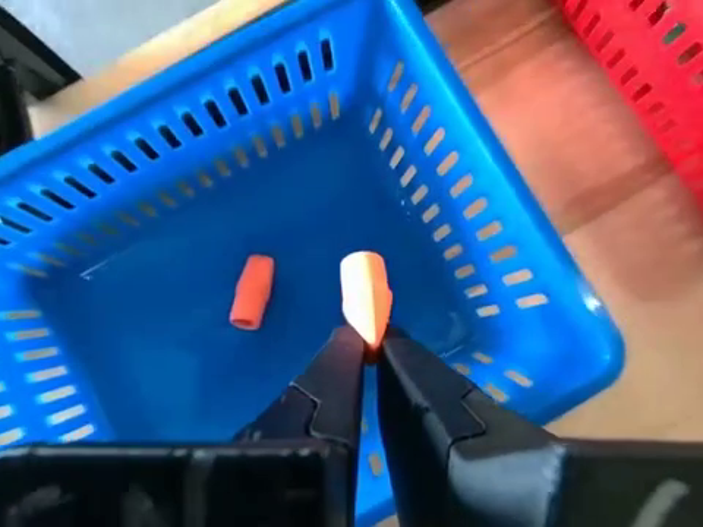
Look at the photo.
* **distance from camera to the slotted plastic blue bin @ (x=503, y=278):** 13 cm
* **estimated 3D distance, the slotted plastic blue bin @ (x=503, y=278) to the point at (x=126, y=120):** 11 cm
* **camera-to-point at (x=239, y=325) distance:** 16 cm
